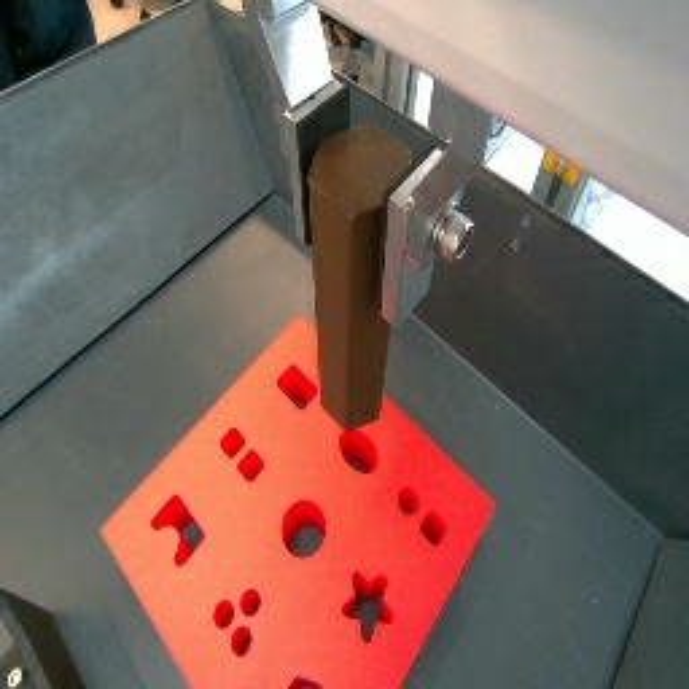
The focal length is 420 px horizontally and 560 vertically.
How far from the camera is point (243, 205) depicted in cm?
57.2

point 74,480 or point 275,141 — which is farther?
point 275,141

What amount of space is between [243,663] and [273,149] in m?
0.450

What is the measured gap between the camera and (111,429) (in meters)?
0.434

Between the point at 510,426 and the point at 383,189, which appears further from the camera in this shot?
the point at 510,426

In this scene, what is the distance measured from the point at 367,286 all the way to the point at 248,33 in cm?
44.2

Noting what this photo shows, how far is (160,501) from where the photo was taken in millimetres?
349

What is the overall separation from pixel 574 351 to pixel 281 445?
0.263 m

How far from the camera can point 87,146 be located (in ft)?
1.529

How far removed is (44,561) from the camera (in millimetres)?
375

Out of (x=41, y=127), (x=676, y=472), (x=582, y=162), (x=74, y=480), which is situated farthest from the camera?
(x=41, y=127)

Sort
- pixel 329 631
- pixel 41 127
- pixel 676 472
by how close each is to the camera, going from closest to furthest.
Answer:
pixel 329 631 < pixel 676 472 < pixel 41 127

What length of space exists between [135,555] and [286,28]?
32.2 cm

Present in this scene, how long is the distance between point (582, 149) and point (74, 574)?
445 mm

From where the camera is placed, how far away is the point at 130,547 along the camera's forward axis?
1.091ft

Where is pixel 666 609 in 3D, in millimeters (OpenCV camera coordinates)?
(264, 159, 334)

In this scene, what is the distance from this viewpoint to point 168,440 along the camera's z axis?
1.404ft

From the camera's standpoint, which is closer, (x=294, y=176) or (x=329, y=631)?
(x=294, y=176)

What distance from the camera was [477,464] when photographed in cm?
41.8

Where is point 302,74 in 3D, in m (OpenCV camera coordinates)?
(-0.010, -0.060, 0.123)

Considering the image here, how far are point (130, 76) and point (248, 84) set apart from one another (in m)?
0.138

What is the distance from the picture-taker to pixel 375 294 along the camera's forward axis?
14.2 centimetres

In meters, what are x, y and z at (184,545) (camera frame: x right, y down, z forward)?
(-0.126, 0.124, 0.345)
